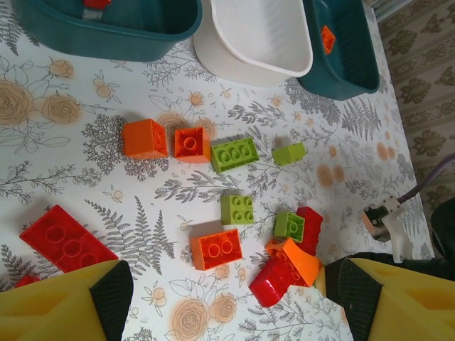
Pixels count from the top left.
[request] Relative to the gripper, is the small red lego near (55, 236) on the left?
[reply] yes
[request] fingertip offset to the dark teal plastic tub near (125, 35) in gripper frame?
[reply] left by 8.7 centimetres; up by 7.4 centimetres; forward by 17.9 centimetres
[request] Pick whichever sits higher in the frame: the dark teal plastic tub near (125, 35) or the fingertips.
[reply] the dark teal plastic tub near (125, 35)
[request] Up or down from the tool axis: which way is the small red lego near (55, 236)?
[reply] down
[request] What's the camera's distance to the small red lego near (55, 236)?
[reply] 20.3 centimetres
